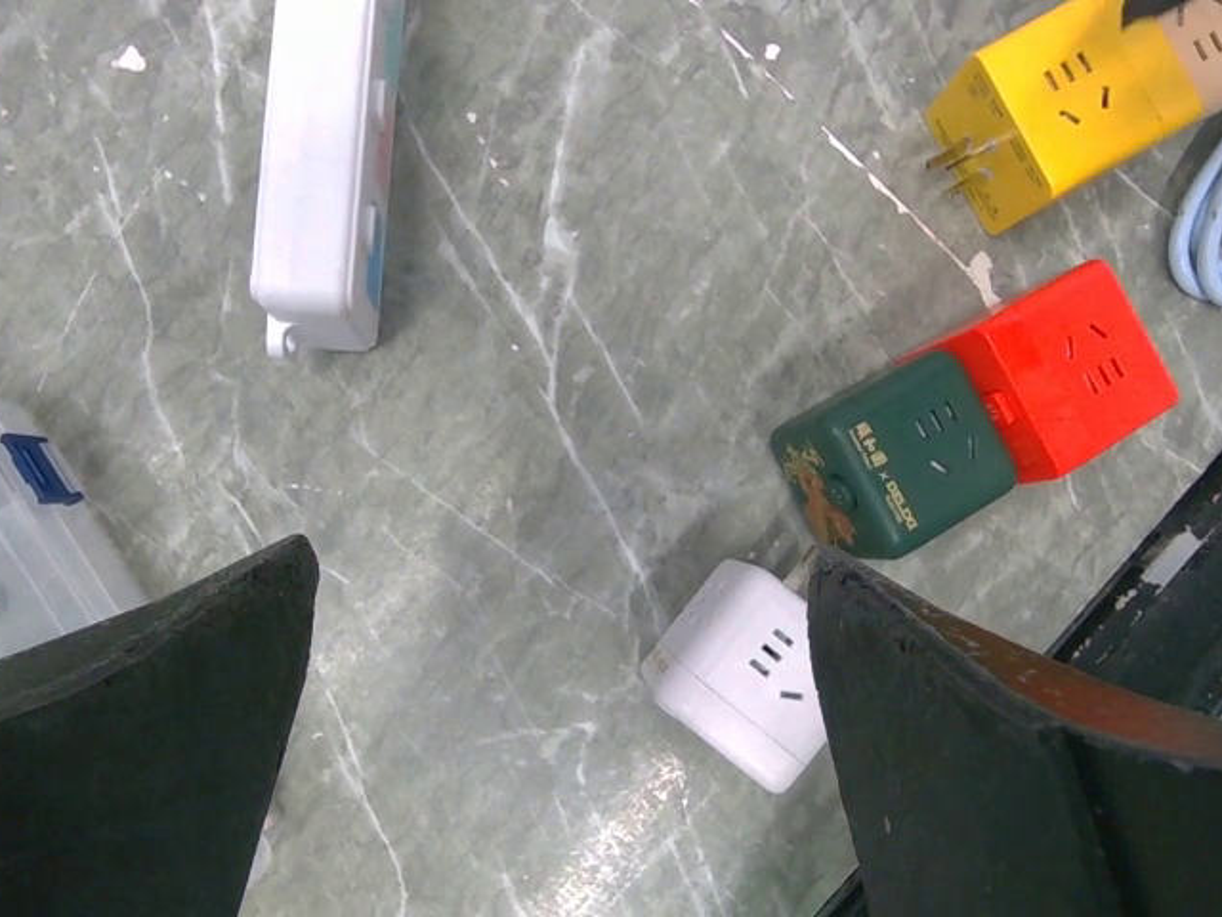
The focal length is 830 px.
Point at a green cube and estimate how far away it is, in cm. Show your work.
Pixel: (892, 457)
Edges: (854, 387), (933, 535)
Size in pixels = √((933 − 854)² + (535 − 387)²) = 168 px
Real size ≈ 5.6 cm
Depth = focal length × real size ÷ size in pixels = 830 × 5.6 ÷ 168 = 27.7 cm
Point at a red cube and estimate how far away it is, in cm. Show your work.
Pixel: (1060, 358)
Edges: (1016, 298), (1103, 449)
Size in pixels = √((1103 − 1016)² + (449 − 298)²) = 174 px
Real size ≈ 5.9 cm
Depth = focal length × real size ÷ size in pixels = 830 × 5.9 ÷ 174 = 28.1 cm
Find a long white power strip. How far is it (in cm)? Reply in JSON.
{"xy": [337, 39], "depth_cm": 25.2}
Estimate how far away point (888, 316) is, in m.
0.34
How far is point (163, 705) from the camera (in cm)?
9.5
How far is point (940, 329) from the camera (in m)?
0.34
